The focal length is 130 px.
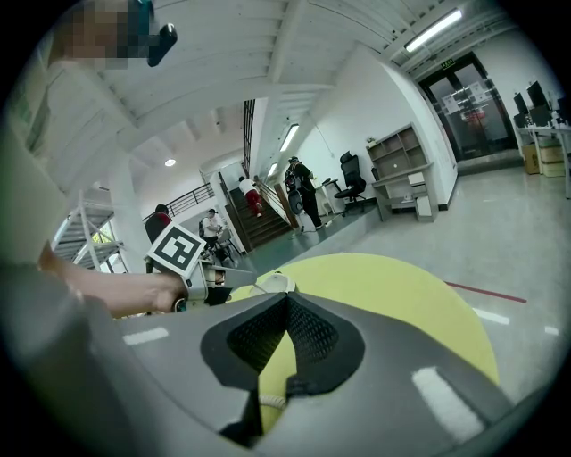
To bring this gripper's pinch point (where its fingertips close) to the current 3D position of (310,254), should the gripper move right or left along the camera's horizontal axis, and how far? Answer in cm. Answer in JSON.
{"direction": "right", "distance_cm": 33.2}

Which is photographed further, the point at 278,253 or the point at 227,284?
the point at 278,253

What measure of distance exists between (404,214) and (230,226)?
3.55 metres

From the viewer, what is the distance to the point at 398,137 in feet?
4.51

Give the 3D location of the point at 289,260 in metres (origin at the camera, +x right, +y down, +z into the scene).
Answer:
(0.035, 0.450, 1.742)

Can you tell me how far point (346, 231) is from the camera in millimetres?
1904

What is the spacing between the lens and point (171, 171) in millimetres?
5476

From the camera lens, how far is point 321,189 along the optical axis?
134.16 inches

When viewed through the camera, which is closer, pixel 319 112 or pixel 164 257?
pixel 164 257

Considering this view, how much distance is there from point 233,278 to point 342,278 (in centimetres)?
24.1

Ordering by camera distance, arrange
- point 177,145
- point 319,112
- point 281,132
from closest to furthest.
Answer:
1. point 319,112
2. point 281,132
3. point 177,145

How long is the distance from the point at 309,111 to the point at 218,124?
4.50m

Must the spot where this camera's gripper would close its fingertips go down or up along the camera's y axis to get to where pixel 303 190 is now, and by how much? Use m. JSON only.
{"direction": "up", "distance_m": 0.705}

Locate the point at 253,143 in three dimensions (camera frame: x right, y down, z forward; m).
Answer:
(-0.907, -2.280, 3.313)

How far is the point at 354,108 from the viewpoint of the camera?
1.72 m

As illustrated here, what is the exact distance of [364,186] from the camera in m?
2.20

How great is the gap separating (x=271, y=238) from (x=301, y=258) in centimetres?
177.4

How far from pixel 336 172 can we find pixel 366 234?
1.64 metres

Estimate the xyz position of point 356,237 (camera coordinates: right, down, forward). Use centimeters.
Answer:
(107.7, 18.2, 194.7)

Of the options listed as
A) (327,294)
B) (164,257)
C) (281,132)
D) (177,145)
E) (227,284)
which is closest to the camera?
(164,257)

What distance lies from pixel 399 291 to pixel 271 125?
3286 millimetres

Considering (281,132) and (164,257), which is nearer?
(164,257)

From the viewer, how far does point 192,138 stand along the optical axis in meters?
4.75

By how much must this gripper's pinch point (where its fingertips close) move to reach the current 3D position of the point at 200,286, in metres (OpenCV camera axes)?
(-0.115, 0.032, 0.055)

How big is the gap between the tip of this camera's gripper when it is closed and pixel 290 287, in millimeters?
143

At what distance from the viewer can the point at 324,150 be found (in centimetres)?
288.8

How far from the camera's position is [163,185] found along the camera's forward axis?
5461 millimetres
